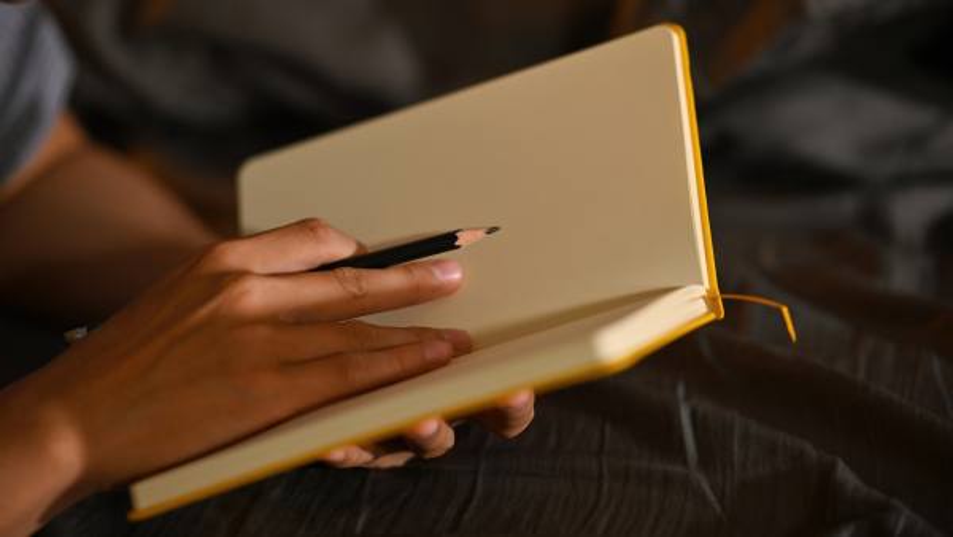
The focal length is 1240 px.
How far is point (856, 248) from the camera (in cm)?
55.2
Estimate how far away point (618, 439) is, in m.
0.456
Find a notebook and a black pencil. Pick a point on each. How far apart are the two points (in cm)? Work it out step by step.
Notebook: at (545, 259), depth ≈ 42.9 cm
Black pencil: at (413, 250), depth ≈ 44.9 cm
Offset across the image ≈ 4.7 cm
Depth offset = 44.9 - 42.9 = 2.0 cm
Straight-line distance = √(offset across the image² + depth offset²) = √(4.7² + 2.0²) = 5.1 cm
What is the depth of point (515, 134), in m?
0.456
